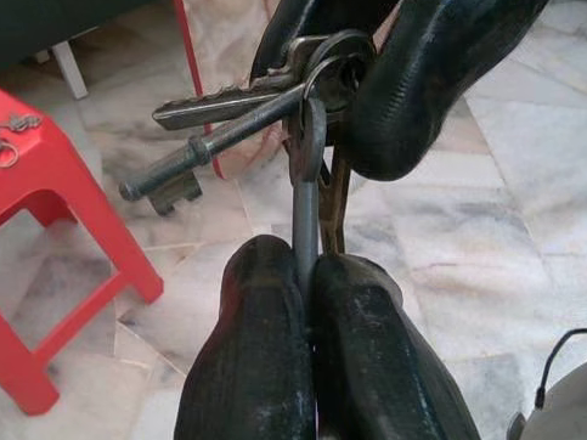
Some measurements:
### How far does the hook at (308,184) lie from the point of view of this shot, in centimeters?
9.6 cm

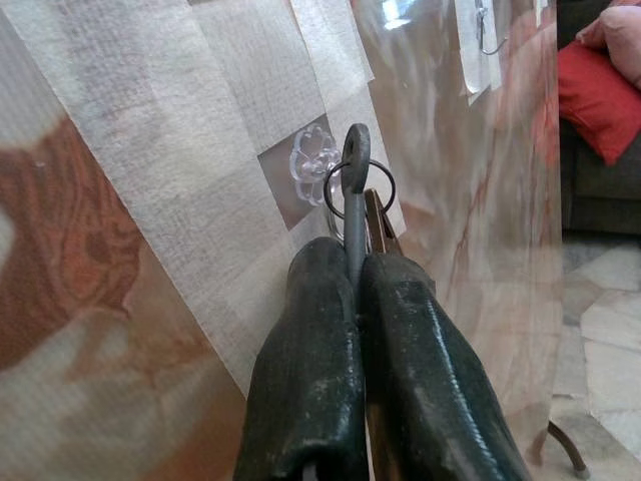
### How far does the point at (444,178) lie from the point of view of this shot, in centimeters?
20.1 cm

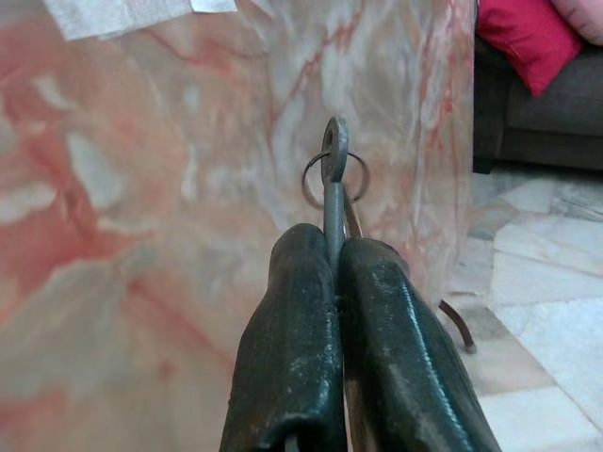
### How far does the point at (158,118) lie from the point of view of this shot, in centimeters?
18.6 cm

